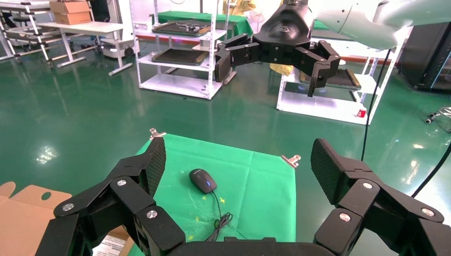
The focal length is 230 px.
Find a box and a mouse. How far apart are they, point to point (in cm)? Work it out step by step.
Box: pixel (68, 13), depth ~ 273.0 cm
Mouse: pixel (201, 178), depth ~ 68.9 cm
Offset across the image ~ 237.5 cm
Depth offset = 273.0 - 68.9 = 204.1 cm
Straight-line distance = sqrt(offset across the image**2 + depth offset**2) = sqrt(237.5**2 + 204.1**2) = 313.2 cm
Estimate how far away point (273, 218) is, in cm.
63.9
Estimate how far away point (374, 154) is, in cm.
180.4
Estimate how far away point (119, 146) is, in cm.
179.1
